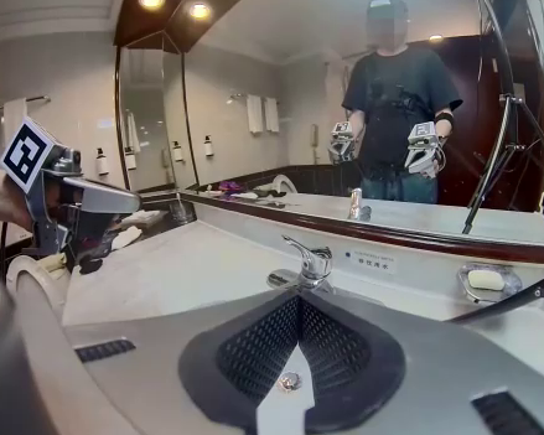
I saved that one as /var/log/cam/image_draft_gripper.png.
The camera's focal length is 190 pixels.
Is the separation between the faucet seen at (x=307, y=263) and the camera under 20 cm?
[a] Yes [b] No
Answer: b
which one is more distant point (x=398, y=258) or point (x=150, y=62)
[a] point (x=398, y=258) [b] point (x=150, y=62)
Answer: b
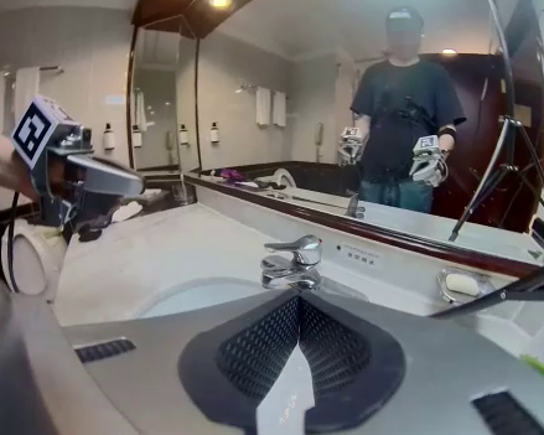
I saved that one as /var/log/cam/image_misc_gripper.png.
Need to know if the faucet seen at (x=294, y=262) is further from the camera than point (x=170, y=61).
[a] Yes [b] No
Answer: b
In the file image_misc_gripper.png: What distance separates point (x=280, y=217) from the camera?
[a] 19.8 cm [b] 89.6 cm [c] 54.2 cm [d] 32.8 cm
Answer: c
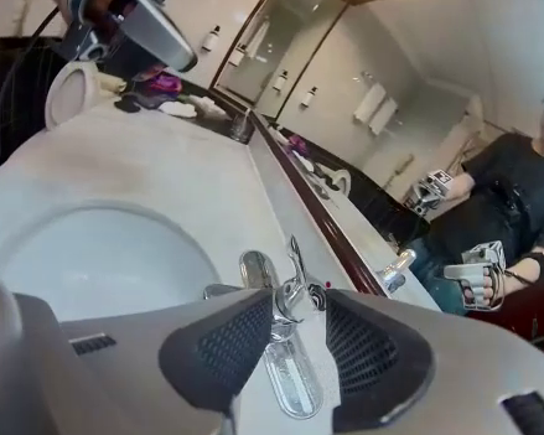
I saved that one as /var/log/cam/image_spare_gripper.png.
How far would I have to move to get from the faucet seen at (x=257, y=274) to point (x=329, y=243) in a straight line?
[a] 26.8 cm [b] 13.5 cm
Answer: b
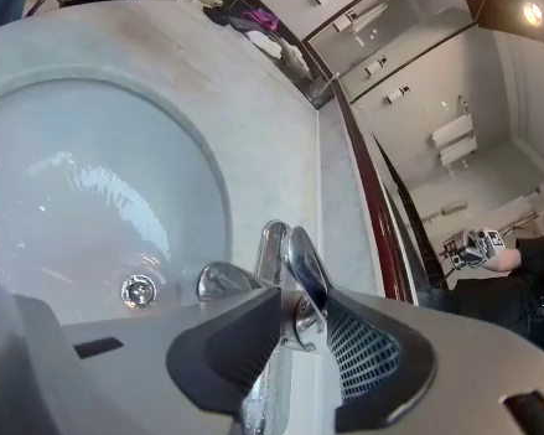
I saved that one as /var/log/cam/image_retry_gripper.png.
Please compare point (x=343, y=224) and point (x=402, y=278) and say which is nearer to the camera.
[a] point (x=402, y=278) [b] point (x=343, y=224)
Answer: a
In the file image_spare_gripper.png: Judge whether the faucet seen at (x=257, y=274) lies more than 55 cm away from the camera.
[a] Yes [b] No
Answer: b
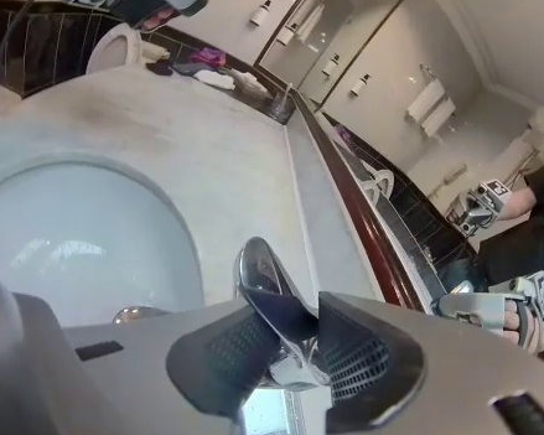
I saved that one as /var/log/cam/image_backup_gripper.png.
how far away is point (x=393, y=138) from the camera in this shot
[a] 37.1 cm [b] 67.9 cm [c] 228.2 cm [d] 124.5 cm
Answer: d
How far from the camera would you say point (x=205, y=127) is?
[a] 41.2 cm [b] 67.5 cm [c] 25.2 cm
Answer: a
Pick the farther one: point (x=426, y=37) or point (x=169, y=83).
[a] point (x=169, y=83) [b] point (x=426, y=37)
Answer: b
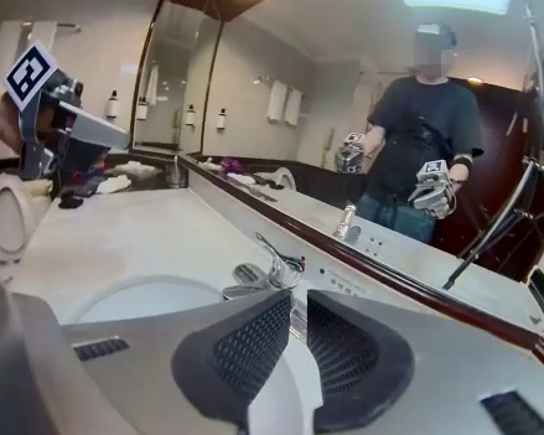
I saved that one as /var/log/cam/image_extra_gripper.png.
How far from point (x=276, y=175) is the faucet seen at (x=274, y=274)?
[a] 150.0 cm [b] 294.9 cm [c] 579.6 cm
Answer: a
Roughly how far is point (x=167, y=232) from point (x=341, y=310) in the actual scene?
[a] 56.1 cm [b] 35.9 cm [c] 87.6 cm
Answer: a
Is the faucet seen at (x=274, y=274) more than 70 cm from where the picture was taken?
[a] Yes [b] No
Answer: b
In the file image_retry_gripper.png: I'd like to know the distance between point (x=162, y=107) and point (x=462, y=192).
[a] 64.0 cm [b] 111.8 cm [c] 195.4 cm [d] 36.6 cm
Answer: c
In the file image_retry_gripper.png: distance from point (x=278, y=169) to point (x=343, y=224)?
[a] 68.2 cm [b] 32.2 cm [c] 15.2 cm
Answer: c
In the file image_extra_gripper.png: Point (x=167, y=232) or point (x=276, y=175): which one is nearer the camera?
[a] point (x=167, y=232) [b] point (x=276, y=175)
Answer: a
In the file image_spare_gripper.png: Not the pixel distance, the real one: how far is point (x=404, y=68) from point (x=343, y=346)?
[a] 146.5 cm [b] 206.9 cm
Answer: b
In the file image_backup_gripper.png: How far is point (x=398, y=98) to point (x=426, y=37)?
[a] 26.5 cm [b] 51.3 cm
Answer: b
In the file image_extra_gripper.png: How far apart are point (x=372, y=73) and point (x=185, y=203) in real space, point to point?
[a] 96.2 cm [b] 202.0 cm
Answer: b
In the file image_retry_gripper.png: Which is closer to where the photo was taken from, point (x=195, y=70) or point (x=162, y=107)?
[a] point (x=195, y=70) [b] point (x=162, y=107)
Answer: b
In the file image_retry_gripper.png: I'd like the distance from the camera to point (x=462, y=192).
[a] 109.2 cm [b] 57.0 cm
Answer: a
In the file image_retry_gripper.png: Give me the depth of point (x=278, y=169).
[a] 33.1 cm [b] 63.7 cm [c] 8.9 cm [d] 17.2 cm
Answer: a
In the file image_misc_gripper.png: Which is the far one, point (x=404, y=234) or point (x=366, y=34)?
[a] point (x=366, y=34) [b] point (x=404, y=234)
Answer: a
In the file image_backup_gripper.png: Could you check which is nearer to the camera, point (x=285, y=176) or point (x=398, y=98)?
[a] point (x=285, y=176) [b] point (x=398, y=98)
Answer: a
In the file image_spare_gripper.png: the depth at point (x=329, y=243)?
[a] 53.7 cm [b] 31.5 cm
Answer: b
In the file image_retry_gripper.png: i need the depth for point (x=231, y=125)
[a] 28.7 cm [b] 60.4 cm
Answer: a
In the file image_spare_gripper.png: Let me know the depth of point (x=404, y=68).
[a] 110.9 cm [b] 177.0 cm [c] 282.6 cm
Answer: a
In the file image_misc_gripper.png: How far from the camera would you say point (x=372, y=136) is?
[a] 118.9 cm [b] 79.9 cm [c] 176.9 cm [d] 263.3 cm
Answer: b
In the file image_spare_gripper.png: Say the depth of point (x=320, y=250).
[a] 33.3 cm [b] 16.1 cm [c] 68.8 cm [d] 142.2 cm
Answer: a
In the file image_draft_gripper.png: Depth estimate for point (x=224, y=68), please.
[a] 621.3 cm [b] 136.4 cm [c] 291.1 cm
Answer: b
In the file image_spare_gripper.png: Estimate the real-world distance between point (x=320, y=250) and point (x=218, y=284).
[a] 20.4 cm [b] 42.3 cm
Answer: a
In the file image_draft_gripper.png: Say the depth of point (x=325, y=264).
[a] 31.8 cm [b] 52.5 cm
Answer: a
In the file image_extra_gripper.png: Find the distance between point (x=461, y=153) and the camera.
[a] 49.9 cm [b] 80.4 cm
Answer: a
